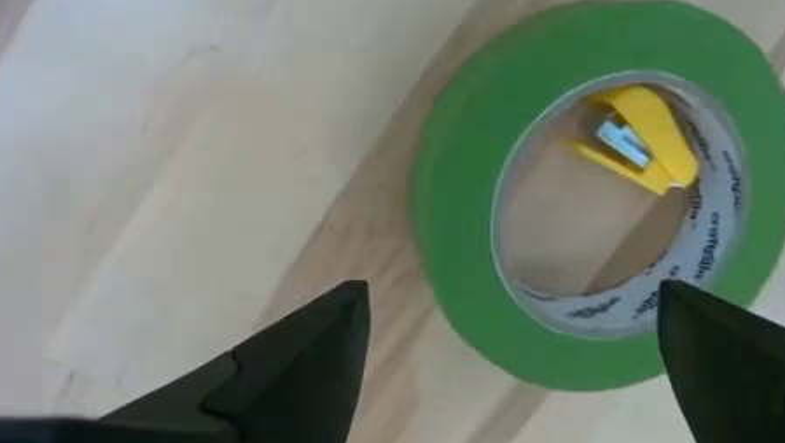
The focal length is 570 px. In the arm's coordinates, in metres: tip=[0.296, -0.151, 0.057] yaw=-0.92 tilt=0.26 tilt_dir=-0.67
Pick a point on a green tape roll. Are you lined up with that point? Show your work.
Green tape roll: pixel (607, 212)
Spot straight below the gripper: (459, 228)
Gap right in the image: about 0.057 m
Gap up in the image: about -0.007 m (measured in the arm's xy plane; from this camera angle, the point appears above the landing spot)
Image right, in the arm's axes = (cos(yaw), sin(yaw)) = (cos(-0.92), sin(-0.92)) = (0.606, -0.796)
Image up, in the arm's axes = (-sin(yaw), cos(yaw)) = (0.796, 0.606)
Move = gap right * image right + gap up * image up = 0.057 * (0.606, -0.796) + (-0.007) * (0.796, 0.606) = (0.029, -0.050) m
Goal = tip + move = (0.296, -0.151) + (0.029, -0.050) = (0.325, -0.201) m
Distance to move = sqrt(0.029^2 + (-0.050)^2) = 0.058 m
Lined up (within 0.02 m)? 0.058 >= 0.02, so no
